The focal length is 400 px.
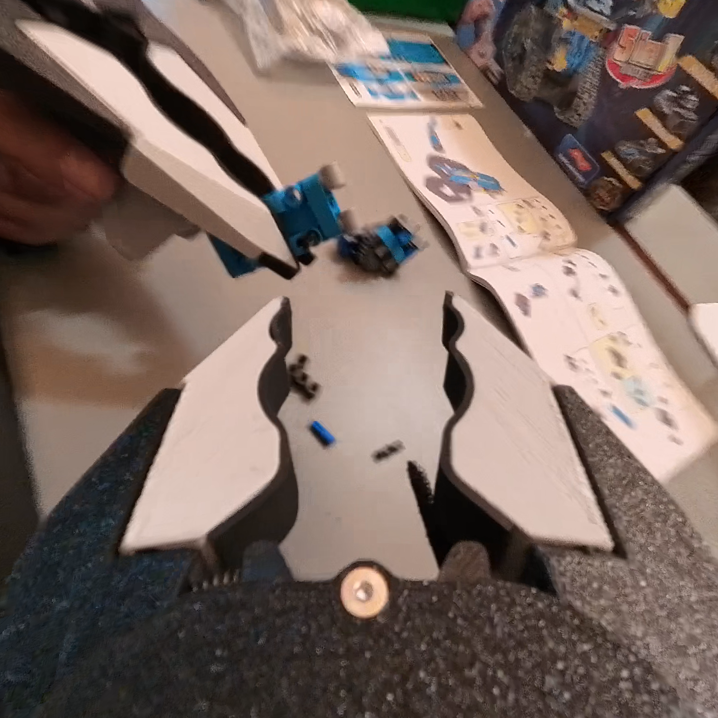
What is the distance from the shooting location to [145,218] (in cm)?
15.0

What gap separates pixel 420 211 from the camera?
32.0 cm

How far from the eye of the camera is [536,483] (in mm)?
70

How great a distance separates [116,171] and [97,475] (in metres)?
0.113

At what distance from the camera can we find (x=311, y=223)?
0.484 feet

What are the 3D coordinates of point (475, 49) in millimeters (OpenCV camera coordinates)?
(143, -379, 459)

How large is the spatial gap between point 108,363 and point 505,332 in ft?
0.815

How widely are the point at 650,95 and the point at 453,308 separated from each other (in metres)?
0.359

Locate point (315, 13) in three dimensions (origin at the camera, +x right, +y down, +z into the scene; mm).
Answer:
(-38, -304, 332)

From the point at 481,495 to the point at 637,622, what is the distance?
0.081 ft

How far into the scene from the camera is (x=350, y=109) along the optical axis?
35.6cm

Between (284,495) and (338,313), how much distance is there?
0.189 metres

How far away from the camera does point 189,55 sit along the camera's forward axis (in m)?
0.168

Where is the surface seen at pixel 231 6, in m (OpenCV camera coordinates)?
(-0.121, -0.338, 0.364)

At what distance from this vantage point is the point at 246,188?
0.467 feet

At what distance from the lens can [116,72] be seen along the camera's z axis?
12.8 centimetres

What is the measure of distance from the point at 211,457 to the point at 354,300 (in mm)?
197

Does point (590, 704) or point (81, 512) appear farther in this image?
point (81, 512)

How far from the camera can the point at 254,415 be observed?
0.085 m
